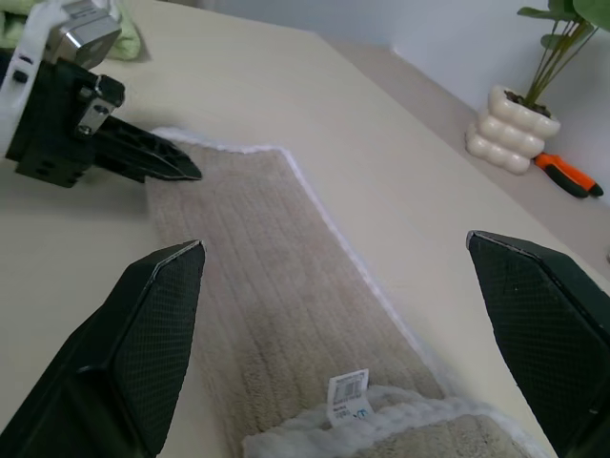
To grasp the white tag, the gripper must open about 0.8 inches.
